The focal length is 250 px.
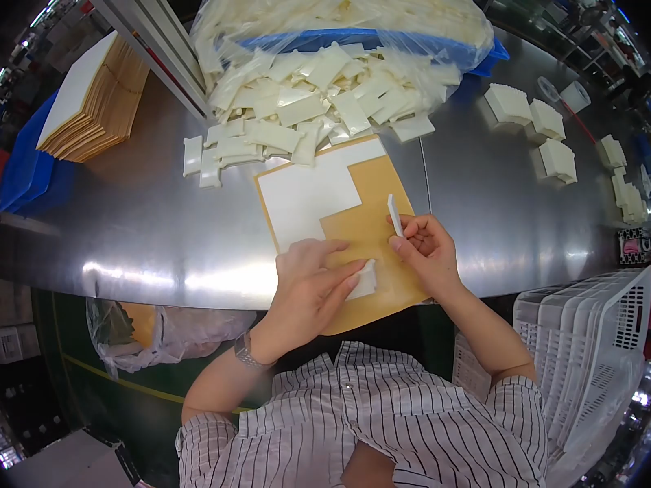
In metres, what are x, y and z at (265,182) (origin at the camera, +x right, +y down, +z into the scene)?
(-0.093, -0.096, 0.377)

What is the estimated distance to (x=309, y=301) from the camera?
27.5 centimetres

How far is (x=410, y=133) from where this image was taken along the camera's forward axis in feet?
1.26

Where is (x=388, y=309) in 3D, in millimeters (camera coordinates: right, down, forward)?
(95, 97, 360)

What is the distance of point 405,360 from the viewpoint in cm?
44.1

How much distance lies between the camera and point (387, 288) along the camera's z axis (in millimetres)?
361

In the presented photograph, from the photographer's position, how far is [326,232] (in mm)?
373

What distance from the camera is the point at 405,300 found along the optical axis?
0.36m

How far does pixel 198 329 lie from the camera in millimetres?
696

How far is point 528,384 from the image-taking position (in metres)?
0.22

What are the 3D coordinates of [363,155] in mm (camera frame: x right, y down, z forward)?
(61, -140, 378)

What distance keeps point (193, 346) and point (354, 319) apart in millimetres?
796

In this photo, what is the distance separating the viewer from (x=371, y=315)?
0.36 meters
